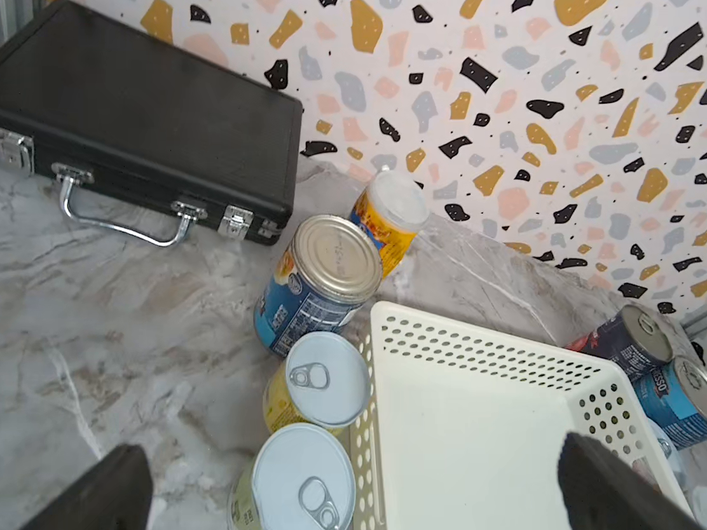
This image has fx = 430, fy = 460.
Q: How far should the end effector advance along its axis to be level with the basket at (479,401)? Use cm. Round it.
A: about 28 centimetres
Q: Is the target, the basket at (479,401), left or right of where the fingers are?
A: right
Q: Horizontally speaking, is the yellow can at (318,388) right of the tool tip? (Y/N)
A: N
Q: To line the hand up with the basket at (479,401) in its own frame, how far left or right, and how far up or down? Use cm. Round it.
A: 14 centimetres to the right / 30 centimetres down
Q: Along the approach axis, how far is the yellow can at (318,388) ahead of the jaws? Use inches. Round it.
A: about 7 inches
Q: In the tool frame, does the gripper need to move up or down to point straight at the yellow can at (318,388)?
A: down
